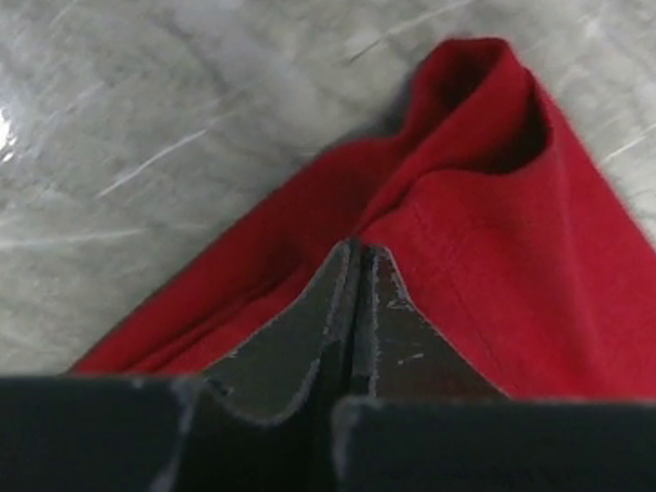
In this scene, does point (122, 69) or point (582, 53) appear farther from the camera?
point (582, 53)

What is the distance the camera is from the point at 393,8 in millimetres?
180

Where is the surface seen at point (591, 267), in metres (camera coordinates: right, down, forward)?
(0.081, 0.007, 0.214)

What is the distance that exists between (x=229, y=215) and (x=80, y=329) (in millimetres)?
50

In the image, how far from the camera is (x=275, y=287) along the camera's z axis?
197mm

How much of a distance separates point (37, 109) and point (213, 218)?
5.1 centimetres

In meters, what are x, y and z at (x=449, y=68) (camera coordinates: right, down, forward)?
(0.033, -0.049, 0.189)

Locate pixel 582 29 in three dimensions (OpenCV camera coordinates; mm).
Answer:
(74, -63, 197)

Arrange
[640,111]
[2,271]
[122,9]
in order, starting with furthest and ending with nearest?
[640,111] > [2,271] > [122,9]

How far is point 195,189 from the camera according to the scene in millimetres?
190

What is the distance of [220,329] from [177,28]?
8.0cm

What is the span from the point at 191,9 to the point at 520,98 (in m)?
0.09

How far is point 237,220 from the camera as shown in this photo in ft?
0.65

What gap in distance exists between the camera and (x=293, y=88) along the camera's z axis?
0.18 metres

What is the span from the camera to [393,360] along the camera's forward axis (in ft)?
0.29

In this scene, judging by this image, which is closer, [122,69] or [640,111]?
[122,69]

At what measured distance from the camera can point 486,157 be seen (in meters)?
0.19

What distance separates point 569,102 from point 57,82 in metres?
0.14

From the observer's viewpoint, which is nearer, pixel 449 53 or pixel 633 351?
pixel 449 53

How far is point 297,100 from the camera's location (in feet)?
0.61

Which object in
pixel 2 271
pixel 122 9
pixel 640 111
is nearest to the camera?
pixel 122 9

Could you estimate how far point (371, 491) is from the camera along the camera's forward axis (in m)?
0.03

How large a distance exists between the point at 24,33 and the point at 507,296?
0.462 ft
